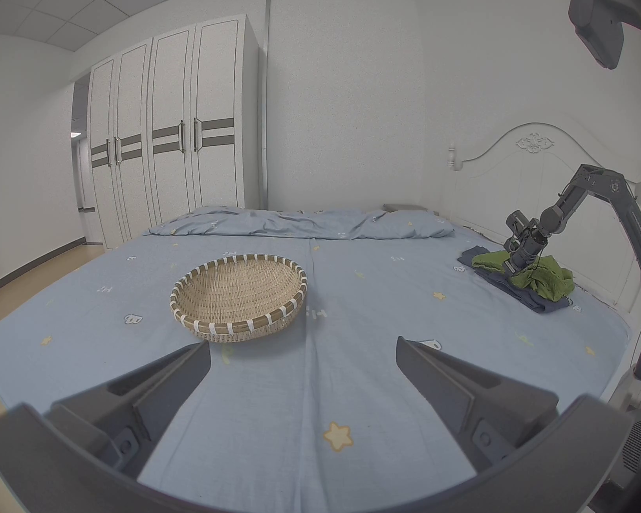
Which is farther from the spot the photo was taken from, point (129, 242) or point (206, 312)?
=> Point (129, 242).
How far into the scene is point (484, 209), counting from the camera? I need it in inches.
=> 41.7 inches.
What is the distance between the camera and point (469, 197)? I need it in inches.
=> 46.4 inches.
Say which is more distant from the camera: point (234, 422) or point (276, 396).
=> Point (276, 396).
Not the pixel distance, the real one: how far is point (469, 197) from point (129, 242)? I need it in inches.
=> 79.7 inches.
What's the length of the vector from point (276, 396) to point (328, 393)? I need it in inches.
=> 2.8 inches.
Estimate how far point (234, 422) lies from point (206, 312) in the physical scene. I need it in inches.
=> 9.7 inches.
